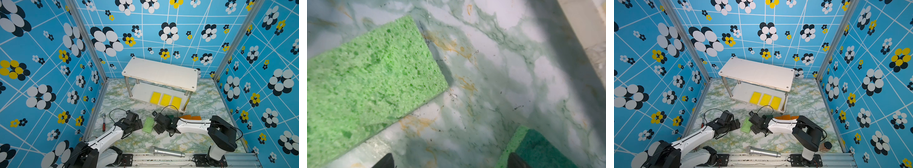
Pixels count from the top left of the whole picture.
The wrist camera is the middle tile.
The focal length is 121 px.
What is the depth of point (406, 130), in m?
0.116
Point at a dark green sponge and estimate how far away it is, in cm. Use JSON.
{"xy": [539, 159], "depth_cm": 11.1}
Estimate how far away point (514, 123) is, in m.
0.134
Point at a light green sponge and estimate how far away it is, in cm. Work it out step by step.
Location: (357, 90)
Edges: (335, 48), (380, 130)
Span in pixels = √((380 - 335)² + (130 - 48)²) = 94 px
Real span ≈ 6.9 cm
Distance = focal length · real span / span in pixels = 121 · 6.9 / 94 = 8.9 cm
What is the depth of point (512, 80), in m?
0.139
